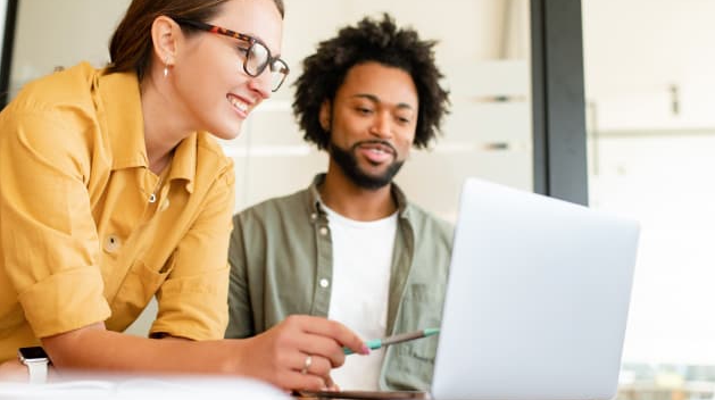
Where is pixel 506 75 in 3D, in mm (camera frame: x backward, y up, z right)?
(-2278, 383, 457)

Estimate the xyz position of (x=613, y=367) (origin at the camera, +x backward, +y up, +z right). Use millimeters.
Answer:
(-1059, -237, 362)

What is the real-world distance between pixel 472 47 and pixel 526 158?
0.39 metres

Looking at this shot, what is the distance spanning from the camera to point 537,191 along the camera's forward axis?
2.18 meters

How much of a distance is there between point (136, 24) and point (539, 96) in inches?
50.6

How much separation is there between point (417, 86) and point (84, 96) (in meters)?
1.31

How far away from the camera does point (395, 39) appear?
2.27 m

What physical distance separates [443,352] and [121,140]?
0.70 metres

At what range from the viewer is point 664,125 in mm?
3038

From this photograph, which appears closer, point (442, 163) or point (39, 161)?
point (39, 161)

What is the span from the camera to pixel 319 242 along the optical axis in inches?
80.7

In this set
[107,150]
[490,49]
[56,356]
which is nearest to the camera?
[56,356]

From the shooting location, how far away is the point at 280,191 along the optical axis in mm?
2326

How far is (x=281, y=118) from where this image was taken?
238 cm

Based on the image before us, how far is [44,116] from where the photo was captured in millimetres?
1083

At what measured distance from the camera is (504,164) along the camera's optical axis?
2.24 meters

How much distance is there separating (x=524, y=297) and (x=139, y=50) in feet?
2.79

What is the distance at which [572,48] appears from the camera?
7.24ft

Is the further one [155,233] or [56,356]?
[155,233]

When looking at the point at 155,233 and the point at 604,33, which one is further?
the point at 604,33

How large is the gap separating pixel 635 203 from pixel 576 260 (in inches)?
67.1

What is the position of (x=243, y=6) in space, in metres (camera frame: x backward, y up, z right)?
(-1.34, 0.35, -0.21)

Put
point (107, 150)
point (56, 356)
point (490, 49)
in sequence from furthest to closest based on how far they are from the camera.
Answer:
point (490, 49) → point (107, 150) → point (56, 356)
